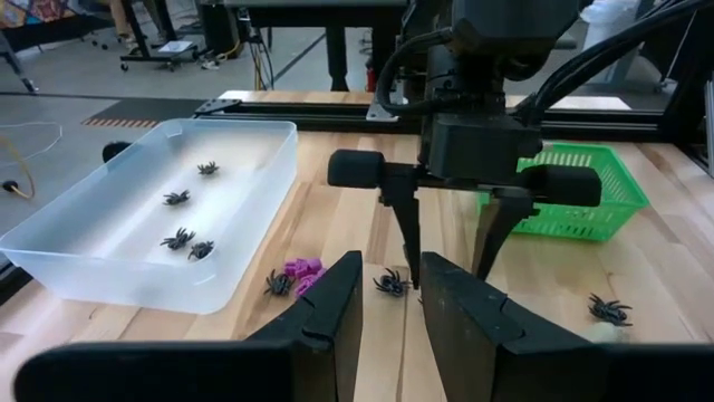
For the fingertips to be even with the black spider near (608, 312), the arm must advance 14.4 cm.
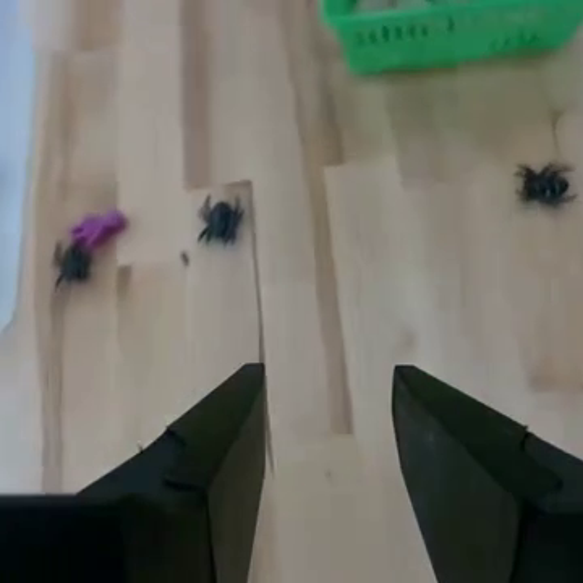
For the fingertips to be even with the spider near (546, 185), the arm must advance 18.9 cm.
